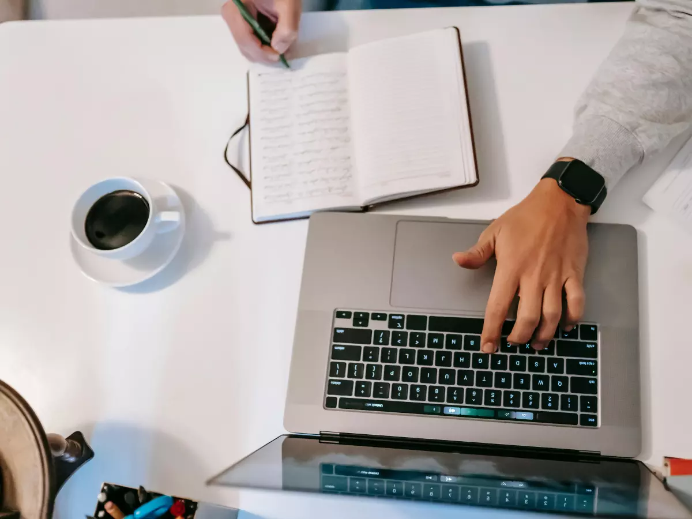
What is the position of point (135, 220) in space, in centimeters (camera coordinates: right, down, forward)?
(-26, -5, 66)

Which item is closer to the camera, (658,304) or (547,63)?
(658,304)

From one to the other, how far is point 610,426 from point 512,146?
0.35 m

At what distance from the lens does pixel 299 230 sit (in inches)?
26.8

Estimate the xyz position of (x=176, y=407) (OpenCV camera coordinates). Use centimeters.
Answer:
(-20, 18, 63)

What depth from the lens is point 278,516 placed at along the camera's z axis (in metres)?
0.59

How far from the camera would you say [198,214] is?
708mm

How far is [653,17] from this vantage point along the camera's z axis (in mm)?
646

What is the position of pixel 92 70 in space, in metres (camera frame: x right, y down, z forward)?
(-0.39, -0.29, 0.80)

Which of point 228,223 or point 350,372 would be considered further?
point 228,223

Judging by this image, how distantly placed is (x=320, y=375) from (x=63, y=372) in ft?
1.09

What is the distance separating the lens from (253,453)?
55 centimetres

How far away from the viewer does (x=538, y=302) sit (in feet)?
1.84

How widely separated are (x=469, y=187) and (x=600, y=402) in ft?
0.93

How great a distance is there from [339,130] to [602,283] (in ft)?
1.23

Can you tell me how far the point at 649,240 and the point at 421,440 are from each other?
1.16ft

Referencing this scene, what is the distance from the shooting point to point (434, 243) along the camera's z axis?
0.64m

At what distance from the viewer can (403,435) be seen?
564 millimetres

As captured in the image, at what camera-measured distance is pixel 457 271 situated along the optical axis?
2.03 feet

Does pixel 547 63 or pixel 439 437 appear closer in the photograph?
pixel 439 437

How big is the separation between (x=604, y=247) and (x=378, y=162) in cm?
29
